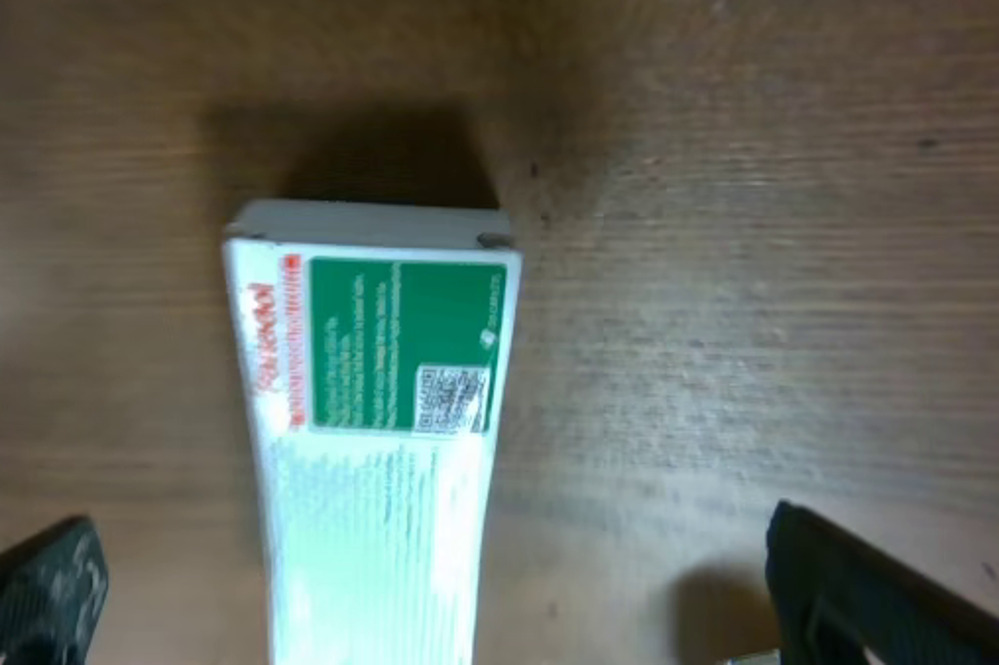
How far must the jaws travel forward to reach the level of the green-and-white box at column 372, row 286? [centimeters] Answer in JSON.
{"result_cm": 3}
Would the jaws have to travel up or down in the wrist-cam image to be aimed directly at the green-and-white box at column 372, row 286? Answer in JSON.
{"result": "up"}
